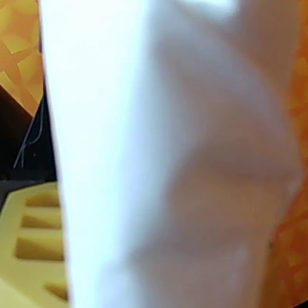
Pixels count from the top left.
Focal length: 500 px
Q: Which of these two is further from the camera: the point at (11,148), the napkin at pixel (171,208)? Answer in a sentence.
A: The point at (11,148) is further.
Q: Distance of the point at (300,210) from the lens? I need it in cm. Answer in a sentence.
A: I'd say 72.7 centimeters.
Q: Am I right that the point at (56,295) is closer to the camera than the point at (184,71), or not? True or false?
A: False.
Q: Depth of the point at (53,294) from the viewer? I need it in cm. Tell me briefly.
A: Approximately 7.1 centimeters.
Q: How far is the point at (279,138) from where the picture was taken? I need it in cm. Tell me briefly.
A: Approximately 5.2 centimeters.
Q: In three-dimensional space, how far apart are the napkin at pixel (171,208) and the point at (56,295)? I need it in cm. Answer in a sentence.
A: It's about 3.2 centimeters.
Q: What's the camera depth reading for the point at (24,59)? I need it in cm. Tell me briefly.
A: Around 61.4 centimeters.
